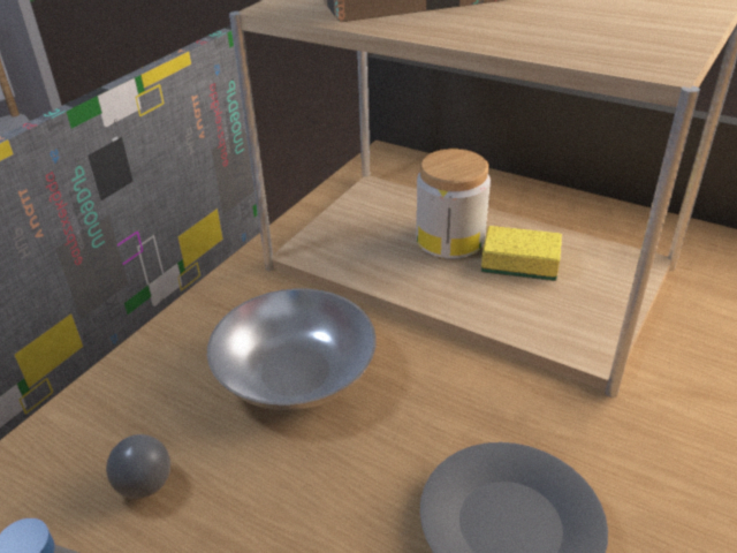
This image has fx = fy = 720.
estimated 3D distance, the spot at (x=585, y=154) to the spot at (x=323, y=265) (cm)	40.8
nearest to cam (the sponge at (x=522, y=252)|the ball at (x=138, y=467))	ball
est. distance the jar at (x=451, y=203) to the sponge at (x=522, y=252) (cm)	10.1
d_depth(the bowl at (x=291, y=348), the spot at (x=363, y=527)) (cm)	17.4
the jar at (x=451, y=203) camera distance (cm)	84.6
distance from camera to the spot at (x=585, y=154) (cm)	101.8
